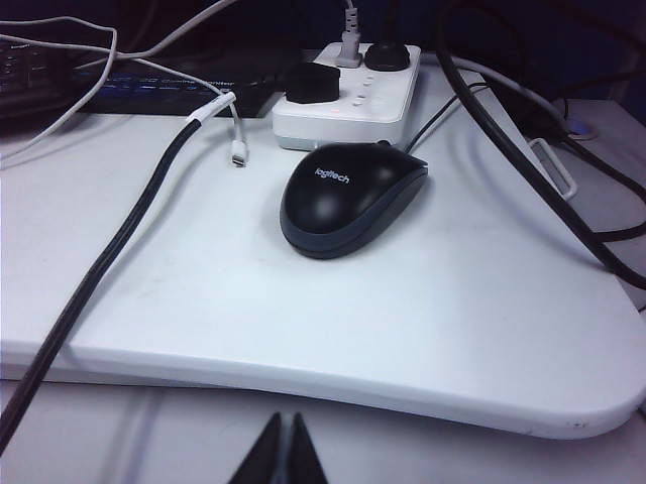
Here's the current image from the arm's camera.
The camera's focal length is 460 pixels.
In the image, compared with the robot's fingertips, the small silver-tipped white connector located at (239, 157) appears higher.
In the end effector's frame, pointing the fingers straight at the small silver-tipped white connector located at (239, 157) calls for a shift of 5.6 cm to the left and 3.2 cm down.
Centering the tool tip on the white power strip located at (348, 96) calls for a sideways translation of 1.7 cm to the right.
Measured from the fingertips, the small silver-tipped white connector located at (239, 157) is 23.8 cm away.
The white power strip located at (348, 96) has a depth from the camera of 32.9 cm.
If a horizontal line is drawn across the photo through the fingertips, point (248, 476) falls below it.
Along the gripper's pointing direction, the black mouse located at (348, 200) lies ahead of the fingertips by 14.0 cm.
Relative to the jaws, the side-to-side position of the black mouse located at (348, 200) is 1.6 cm to the right.
